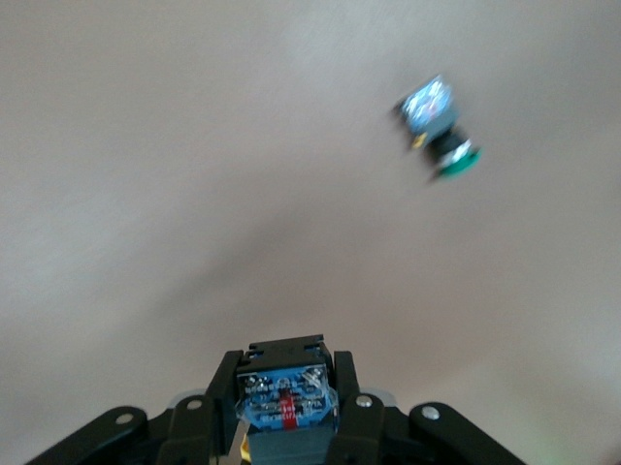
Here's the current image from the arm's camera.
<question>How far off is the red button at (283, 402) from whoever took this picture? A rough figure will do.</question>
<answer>0.14 metres</answer>
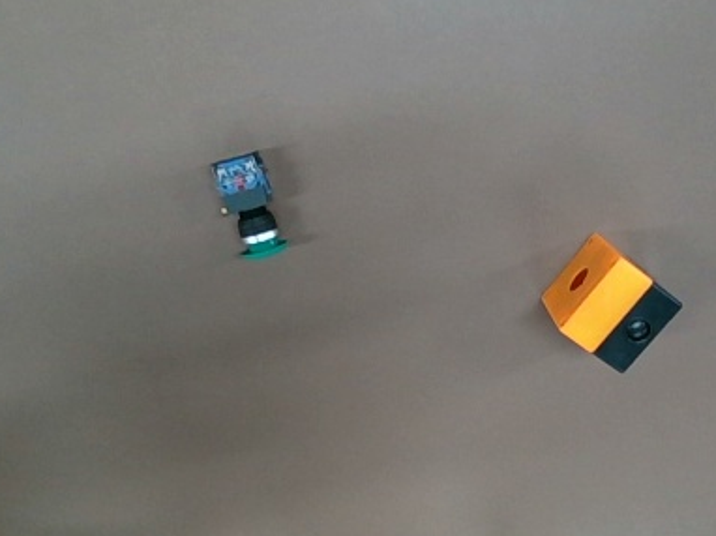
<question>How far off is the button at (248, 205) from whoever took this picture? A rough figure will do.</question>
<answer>0.56 metres</answer>
